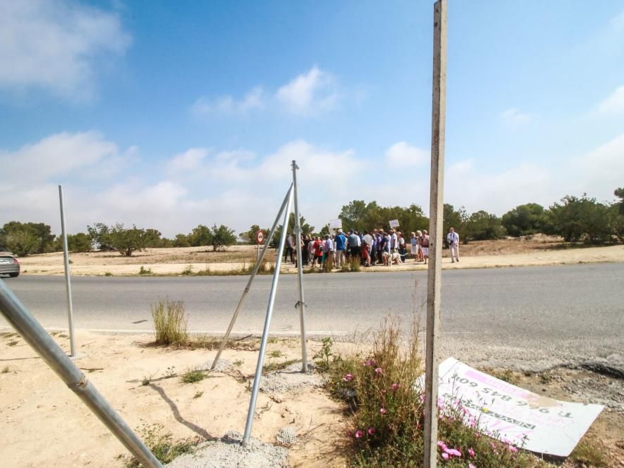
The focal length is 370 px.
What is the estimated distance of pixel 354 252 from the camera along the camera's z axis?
1680 cm

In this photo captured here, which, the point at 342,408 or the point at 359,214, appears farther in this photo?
the point at 359,214

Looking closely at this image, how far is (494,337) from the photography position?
490cm

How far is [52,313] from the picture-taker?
8.19m

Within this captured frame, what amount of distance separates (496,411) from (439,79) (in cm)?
264

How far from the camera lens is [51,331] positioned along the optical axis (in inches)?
244

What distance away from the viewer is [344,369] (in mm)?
3561

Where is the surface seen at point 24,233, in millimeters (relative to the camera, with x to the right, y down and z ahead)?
(-30994, -47, 38979)

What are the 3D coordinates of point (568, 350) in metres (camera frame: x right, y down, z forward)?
(2.97, 1.35, 4.28)

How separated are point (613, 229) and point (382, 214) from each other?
1765cm

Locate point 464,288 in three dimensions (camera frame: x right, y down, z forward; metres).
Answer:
(3.78, 1.35, 9.14)

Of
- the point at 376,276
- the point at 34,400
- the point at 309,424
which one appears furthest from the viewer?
the point at 376,276

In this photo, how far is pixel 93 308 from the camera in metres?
8.45

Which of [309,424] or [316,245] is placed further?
[316,245]

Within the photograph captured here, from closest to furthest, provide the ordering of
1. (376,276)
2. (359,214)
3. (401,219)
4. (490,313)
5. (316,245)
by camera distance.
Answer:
(490,313), (376,276), (316,245), (401,219), (359,214)

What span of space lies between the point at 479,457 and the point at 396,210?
32146 mm

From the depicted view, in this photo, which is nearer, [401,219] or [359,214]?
[401,219]

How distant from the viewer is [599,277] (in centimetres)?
1005

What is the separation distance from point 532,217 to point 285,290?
48964 millimetres

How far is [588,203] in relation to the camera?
936 inches

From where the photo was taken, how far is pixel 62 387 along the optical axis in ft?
12.1

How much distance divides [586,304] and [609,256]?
41.3ft

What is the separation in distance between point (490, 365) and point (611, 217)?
24.7 metres
